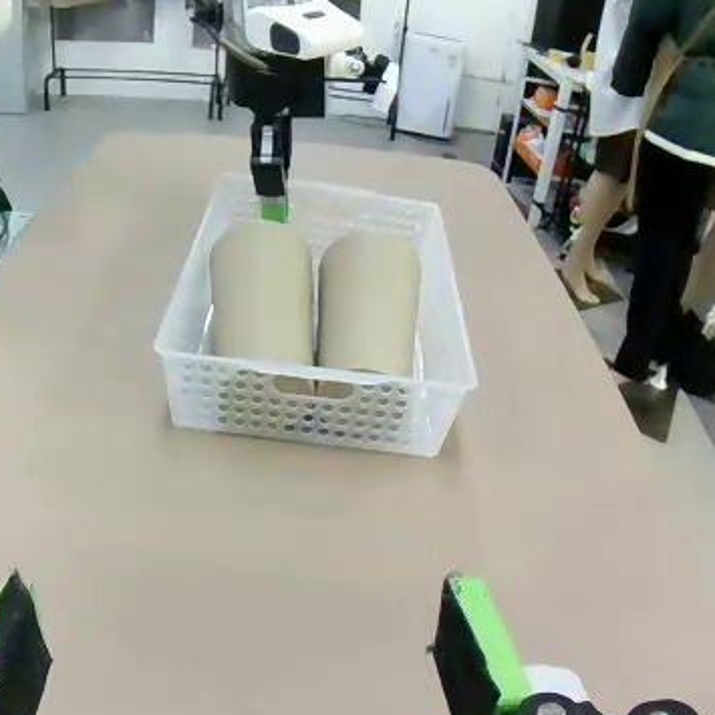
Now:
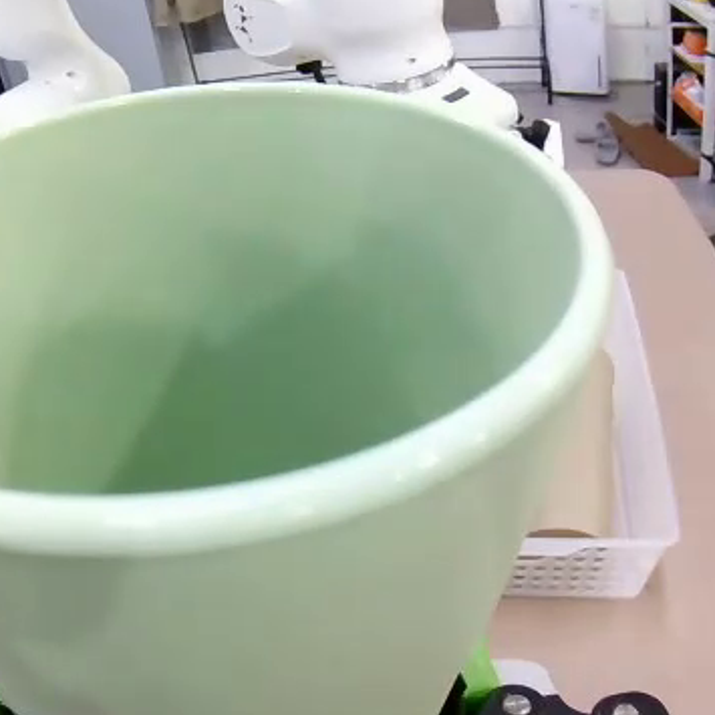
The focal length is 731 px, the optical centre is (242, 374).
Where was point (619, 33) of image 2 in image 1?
[473, 83]
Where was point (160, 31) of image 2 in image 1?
[30, 11]
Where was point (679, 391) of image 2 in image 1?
[482, 316]
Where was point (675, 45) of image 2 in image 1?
[526, 98]
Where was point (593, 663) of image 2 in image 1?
[394, 504]
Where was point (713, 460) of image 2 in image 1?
[511, 368]
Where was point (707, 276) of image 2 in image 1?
[518, 242]
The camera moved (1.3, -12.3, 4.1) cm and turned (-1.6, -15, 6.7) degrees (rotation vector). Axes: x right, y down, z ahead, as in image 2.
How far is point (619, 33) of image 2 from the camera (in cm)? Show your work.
Match in image 1: (473, 83)
Lens distortion: too large to triangulate
Depth ~ 336.6 cm
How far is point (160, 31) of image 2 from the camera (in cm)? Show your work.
Match in image 1: (30, 11)
Lens distortion: too large to triangulate
Depth ~ 362.0 cm
